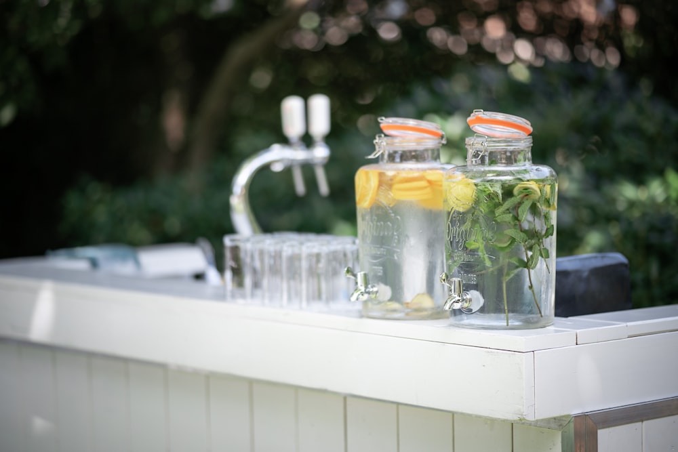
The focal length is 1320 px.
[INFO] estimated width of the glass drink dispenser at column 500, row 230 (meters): 0.18
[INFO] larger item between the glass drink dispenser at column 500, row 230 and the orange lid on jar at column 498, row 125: glass drink dispenser
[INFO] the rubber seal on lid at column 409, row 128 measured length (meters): 0.11
